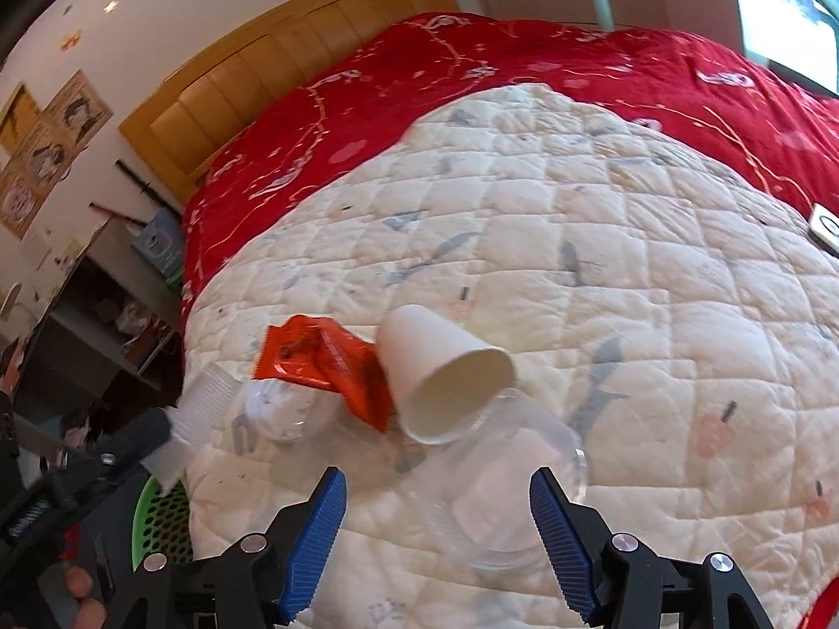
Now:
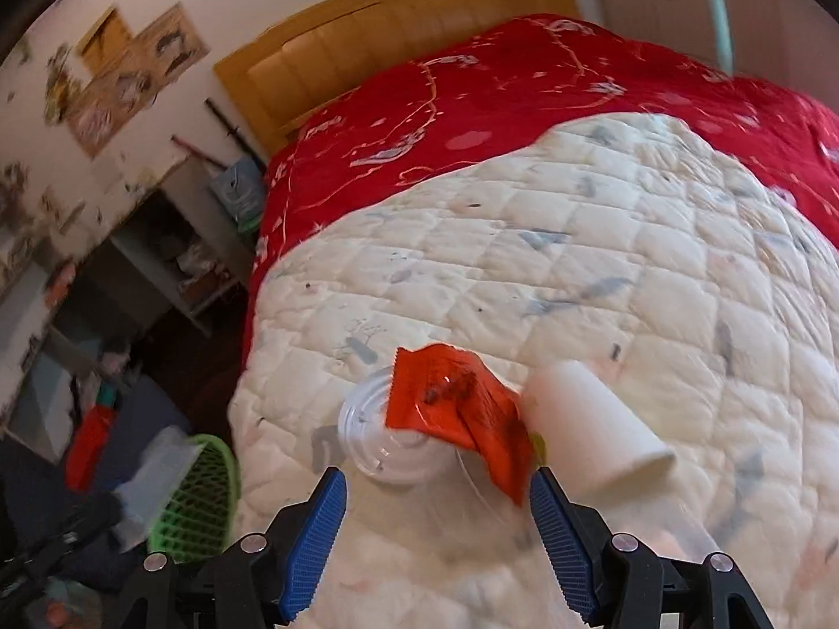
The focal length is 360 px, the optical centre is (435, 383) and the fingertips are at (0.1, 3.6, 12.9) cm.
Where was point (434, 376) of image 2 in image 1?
[290, 337]
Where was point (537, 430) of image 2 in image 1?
[384, 365]
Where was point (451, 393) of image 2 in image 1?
[304, 347]
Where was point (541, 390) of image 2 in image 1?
[384, 333]
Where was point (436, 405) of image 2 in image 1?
[292, 358]
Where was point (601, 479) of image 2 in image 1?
[417, 384]
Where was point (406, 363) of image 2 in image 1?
[274, 337]
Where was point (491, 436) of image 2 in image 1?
[345, 377]
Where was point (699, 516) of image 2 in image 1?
[557, 409]
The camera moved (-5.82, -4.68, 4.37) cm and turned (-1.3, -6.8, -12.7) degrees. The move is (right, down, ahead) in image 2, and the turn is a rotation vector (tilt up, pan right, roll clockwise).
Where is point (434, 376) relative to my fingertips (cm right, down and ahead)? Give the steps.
In image 1: (290, 337)
Lens distortion: too large to triangulate
Depth by eye ~ 18.2 cm
Right of the camera = (x - centre x) * depth / focal length = (434 - 435) * 18.2 / 360 = -0.1 cm
Down from the camera = (y - centre y) * depth / focal length = (376 - 383) * 18.2 / 360 = -0.4 cm
Offset = (right, down, depth) - fingertips = (-0.1, -0.4, 18.2) - (0.1, 3.6, 12.9) = (-0.2, -4.0, 5.3) cm
Between the fingers? no
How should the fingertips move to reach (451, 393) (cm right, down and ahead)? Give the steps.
In image 1: (304, 347)
Lens distortion: too large to triangulate
Depth by eye ~ 18.0 cm
Right of the camera = (x - centre x) * depth / focal length = (451 - 435) * 18.0 / 360 = 0.8 cm
Down from the camera = (y - centre y) * depth / focal length = (393 - 383) * 18.0 / 360 = 0.5 cm
Offset = (right, down, depth) - fingertips = (0.8, 0.5, 18.0) - (0.1, 3.6, 12.9) = (0.7, -3.1, 5.1) cm
Between the fingers? no
